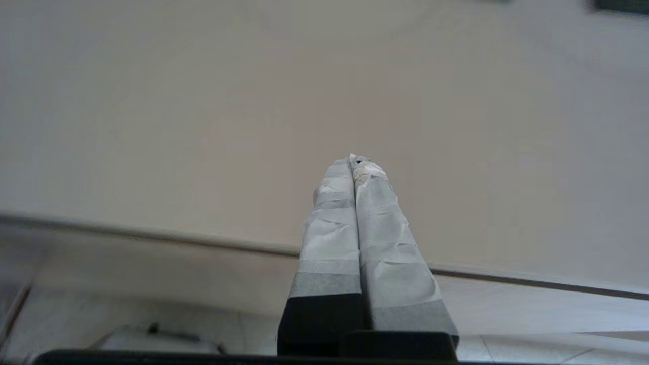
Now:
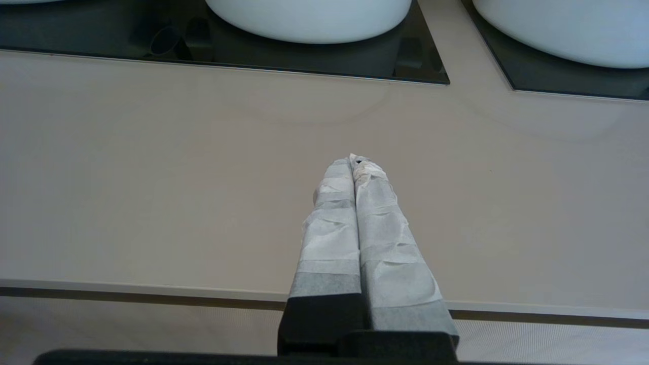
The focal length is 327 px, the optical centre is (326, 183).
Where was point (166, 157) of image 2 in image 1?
[167, 80]
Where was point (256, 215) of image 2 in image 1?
[269, 155]
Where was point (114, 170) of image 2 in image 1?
[110, 94]
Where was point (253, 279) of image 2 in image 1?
[264, 227]
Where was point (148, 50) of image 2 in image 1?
out of view
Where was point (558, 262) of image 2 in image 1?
[608, 230]
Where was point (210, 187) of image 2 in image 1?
[217, 119]
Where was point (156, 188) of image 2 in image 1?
[157, 117]
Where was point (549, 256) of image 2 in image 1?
[599, 222]
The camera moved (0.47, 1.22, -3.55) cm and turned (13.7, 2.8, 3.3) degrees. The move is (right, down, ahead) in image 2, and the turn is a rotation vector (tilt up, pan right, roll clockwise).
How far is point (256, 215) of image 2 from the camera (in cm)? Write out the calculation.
In image 1: (269, 155)
Lens distortion: small
Corrected for the turn = (269, 155) rotated by (-13.7, -2.8, -3.3) degrees = (252, 238)
Disparity in y = 238 − 215 = 23 px
Pixels from centre = 238 − 183 = 55 px
Depth = (focal length × move down − pixels from centre × move ahead) / disparity = (327 × 1.22 − 55 × (-3.55)) / 23 = (398.94 − (-195.25)) / 23 = 594.19 / 23 = 25.8 cm
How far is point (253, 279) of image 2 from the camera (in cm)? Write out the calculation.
In image 1: (264, 227)
Lens distortion: small
Corrected for the turn = (264, 227) rotated by (-13.7, -2.8, -3.3) degrees = (248, 316)
Disparity in y = 316 − 279 = 37 px
Pixels from centre = 316 − 183 = 133 px
Depth = (focal length × move down − pixels from centre × move ahead) / disparity = (327 × 1.22 − 133 × (-3.55)) / 37 = (398.94 − (-472.15)) / 37 = 871.09 / 37 = 23.5 cm
